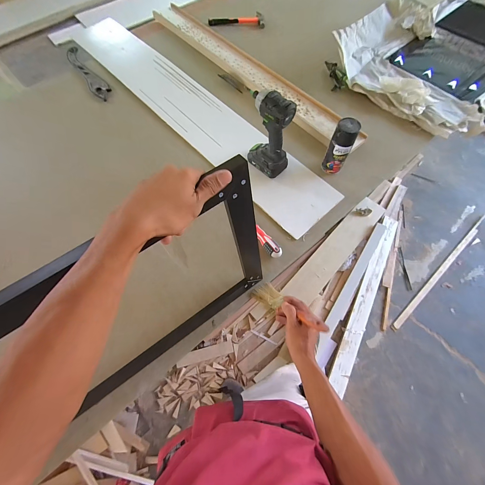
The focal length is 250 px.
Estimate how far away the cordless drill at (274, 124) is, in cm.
68.1
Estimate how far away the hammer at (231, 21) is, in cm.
115.7
